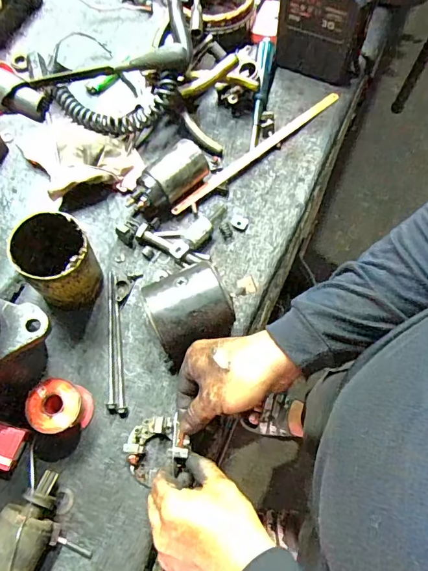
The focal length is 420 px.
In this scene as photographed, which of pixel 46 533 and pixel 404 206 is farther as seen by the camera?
pixel 404 206

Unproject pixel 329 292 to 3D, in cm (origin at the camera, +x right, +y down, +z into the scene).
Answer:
(10.0, 0.6, 36.4)

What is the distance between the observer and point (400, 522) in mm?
217

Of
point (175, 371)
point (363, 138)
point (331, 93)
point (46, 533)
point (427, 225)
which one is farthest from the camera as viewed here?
point (363, 138)

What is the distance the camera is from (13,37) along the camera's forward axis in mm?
622

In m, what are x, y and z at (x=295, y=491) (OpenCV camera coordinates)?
(0.208, 0.527, 1.069)

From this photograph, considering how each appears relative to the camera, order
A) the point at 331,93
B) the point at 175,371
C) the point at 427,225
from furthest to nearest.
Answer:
the point at 331,93 > the point at 175,371 > the point at 427,225

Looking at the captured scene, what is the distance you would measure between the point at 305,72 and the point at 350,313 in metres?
0.43

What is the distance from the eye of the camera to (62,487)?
0.43 meters

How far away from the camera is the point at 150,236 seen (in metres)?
0.53

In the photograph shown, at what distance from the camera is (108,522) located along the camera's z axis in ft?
1.40

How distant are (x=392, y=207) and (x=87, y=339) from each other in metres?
1.25

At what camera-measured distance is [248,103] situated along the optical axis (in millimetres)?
588

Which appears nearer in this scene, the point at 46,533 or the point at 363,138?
the point at 46,533

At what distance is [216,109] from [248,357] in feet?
1.27

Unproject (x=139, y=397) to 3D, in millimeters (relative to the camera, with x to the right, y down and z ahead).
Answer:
(-85, 127, 473)

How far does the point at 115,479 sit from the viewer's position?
44.2 centimetres

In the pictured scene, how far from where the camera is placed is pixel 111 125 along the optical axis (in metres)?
0.55

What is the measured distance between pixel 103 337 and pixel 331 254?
1016 mm

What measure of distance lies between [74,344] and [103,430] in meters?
0.10

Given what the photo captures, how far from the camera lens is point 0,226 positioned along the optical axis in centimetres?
52.1

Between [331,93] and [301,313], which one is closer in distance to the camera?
[301,313]

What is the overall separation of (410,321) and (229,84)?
0.41m
